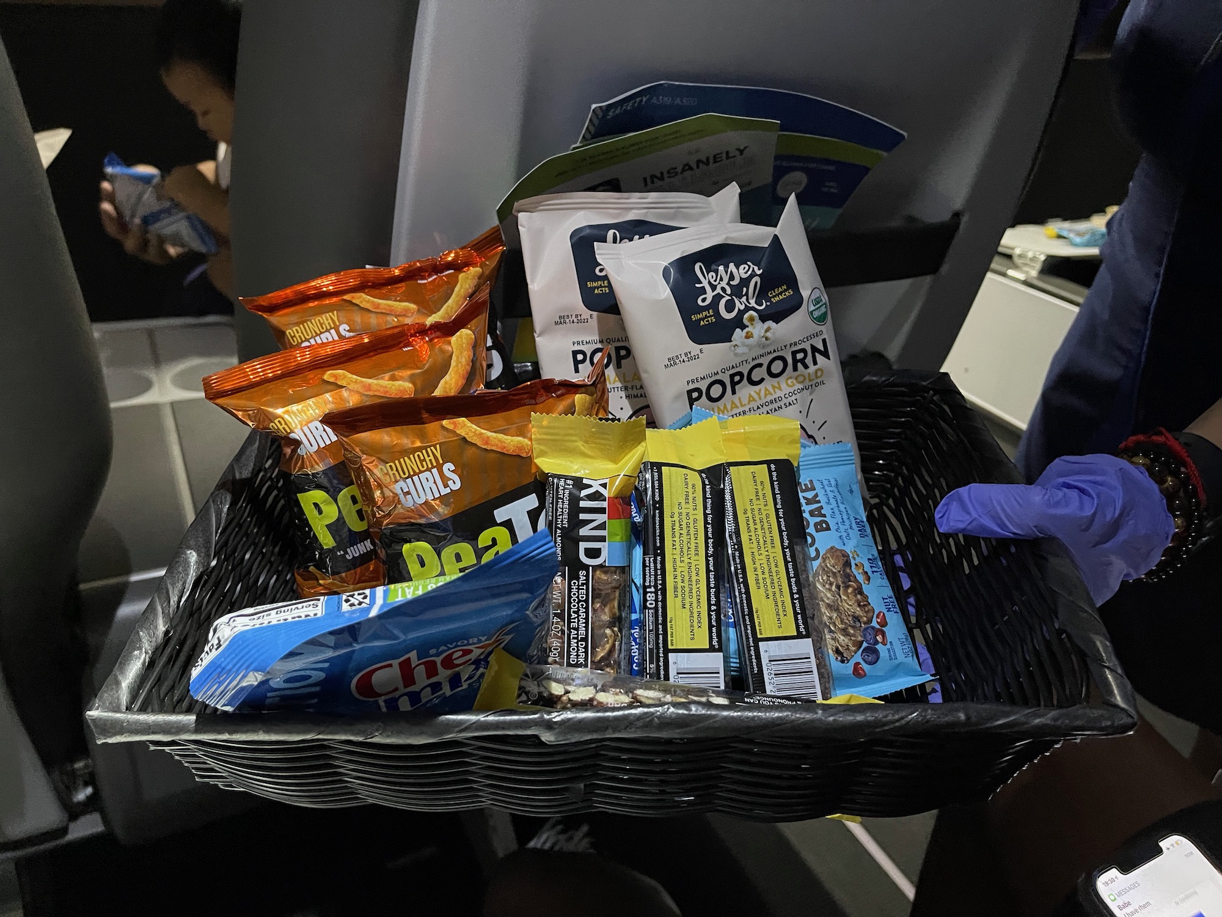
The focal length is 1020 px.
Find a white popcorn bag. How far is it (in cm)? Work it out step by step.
Pixel: (731, 323)
Endpoints: (596, 244), (855, 440)
Span in pixels = √((855 − 596)² + (440 − 244)²) = 325 px
True span ≈ 18.5 cm
Distance from the camera = focal length × true span ÷ span in pixels = 1020 × 18.5 ÷ 325 = 58.1 cm
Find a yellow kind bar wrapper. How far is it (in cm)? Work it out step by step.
Pixel: (771, 560)
Endpoints: (751, 416), (788, 694)
Span in pixels = √((788 − 751)² + (694 − 416)²) = 280 px
True span ≈ 14.8 cm
Distance from the camera = focal length × true span ÷ span in pixels = 1020 × 14.8 ÷ 280 = 53.9 cm
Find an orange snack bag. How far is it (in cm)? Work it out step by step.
Pixel: (316, 446)
Endpoints: (297, 588), (485, 287)
Span in pixels = √((485 − 297)² + (588 − 287)²) = 355 px
True span ≈ 18.6 cm
Distance from the camera = focal length × true span ÷ span in pixels = 1020 × 18.6 ÷ 355 = 53.4 cm
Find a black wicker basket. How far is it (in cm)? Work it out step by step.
Pixel: (667, 754)
Endpoints: (95, 710), (1107, 644)
Span in pixels = √((1107 − 95)² + (710 − 644)²) = 1014 px
True span ≈ 44.9 cm
Distance from the camera = focal length × true span ÷ span in pixels = 1020 × 44.9 ÷ 1014 = 45.2 cm
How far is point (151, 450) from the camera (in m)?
0.70
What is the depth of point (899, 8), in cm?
54.1
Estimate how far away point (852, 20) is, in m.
0.54
